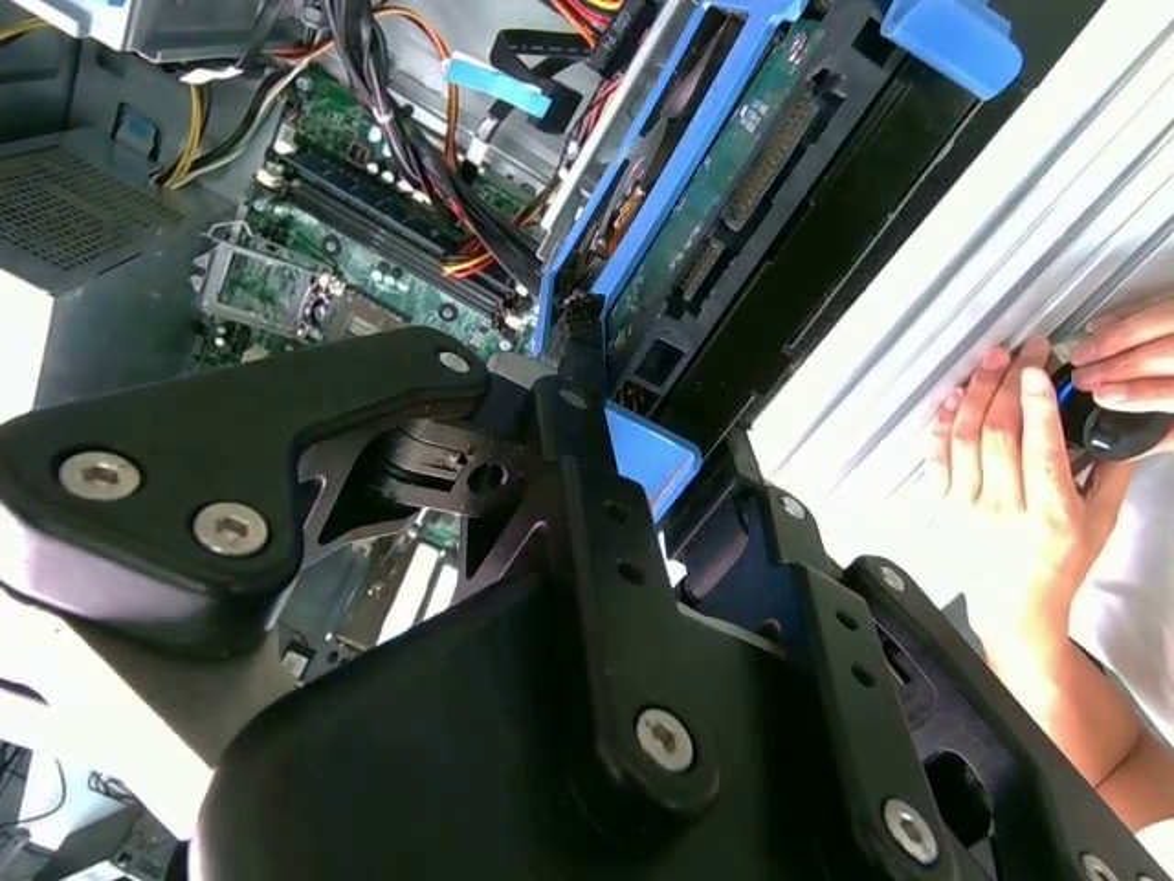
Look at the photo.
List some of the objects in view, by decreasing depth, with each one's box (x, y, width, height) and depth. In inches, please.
- green motherboard: [194, 70, 338, 299], 16.7 in
- cyan cable connector: [446, 53, 106, 66], 7.6 in

